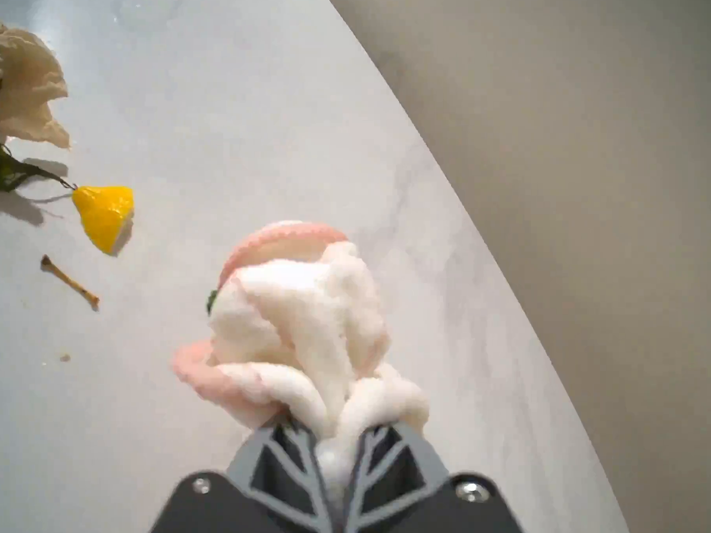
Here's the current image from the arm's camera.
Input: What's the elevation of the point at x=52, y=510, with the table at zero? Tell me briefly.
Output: Its height is 0 mm.
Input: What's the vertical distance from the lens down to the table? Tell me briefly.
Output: It's 151 mm up.
